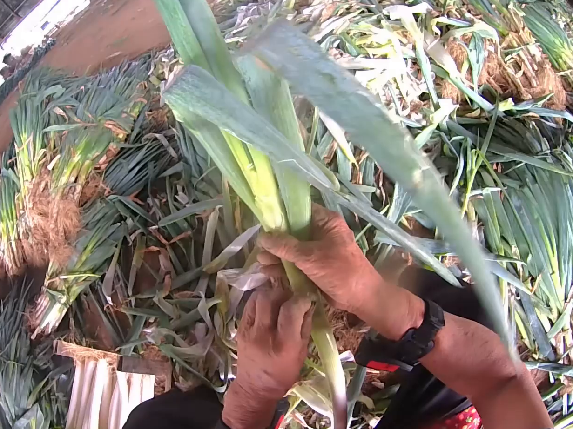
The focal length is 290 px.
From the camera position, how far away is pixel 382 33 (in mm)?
852

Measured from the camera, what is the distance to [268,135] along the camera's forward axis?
0.778ft

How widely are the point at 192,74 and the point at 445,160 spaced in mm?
900

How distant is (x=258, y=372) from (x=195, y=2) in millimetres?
407

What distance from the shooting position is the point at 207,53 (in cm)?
26.3

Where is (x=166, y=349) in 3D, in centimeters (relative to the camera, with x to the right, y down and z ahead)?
(-30.8, 35.2, 63.7)

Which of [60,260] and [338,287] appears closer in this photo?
[338,287]

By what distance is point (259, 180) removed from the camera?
0.285 m

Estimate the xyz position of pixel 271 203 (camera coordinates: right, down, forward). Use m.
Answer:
(-0.016, -0.011, 0.288)

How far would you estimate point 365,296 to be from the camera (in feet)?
0.810

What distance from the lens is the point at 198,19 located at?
252 mm

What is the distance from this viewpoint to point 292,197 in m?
0.284

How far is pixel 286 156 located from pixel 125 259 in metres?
1.019

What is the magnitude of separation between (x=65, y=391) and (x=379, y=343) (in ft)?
4.104

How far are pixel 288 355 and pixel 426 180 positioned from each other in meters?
0.192

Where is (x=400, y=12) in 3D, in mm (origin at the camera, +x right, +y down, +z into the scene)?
(457, -785, 838)

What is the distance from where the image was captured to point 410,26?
2.759 ft

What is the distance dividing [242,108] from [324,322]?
24.7cm

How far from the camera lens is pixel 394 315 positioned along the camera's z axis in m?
0.242

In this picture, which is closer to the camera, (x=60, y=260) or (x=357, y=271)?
(x=357, y=271)
